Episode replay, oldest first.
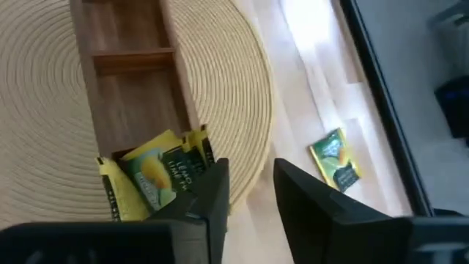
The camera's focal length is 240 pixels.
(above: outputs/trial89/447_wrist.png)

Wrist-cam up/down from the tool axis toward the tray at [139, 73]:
up
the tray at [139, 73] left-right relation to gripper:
left
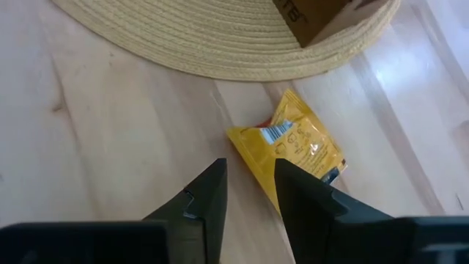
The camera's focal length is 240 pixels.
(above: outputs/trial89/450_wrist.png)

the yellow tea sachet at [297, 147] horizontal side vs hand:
right
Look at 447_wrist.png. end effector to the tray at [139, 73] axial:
140mm
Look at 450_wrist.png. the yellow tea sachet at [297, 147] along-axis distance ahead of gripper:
40mm
